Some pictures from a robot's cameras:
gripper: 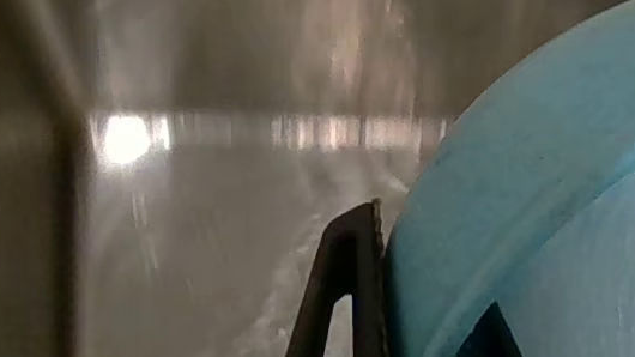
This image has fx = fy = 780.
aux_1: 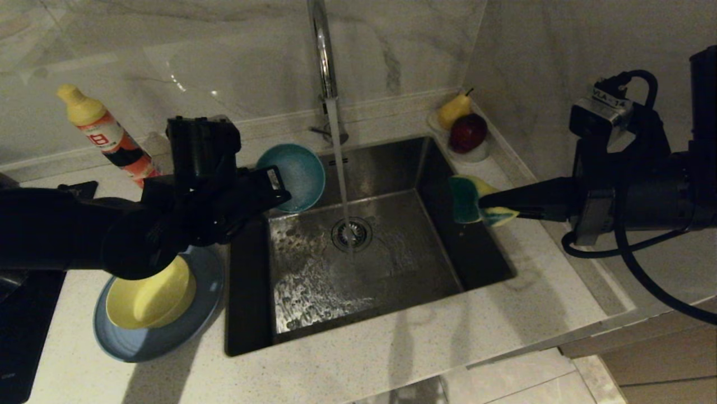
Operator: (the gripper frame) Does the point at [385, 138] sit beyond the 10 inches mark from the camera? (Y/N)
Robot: Y
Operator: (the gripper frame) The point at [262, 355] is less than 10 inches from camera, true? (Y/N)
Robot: N
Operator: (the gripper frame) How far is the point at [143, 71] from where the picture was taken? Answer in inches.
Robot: That's 16.1 inches.
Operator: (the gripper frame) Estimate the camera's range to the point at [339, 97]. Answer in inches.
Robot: It's 17.4 inches away.
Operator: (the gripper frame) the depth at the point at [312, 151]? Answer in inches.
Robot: It's roughly 17.8 inches from the lens.
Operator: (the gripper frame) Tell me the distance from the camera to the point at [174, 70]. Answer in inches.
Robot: Looks like 16.2 inches.
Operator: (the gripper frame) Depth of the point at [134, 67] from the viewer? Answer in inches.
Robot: Roughly 16.0 inches from the viewpoint.
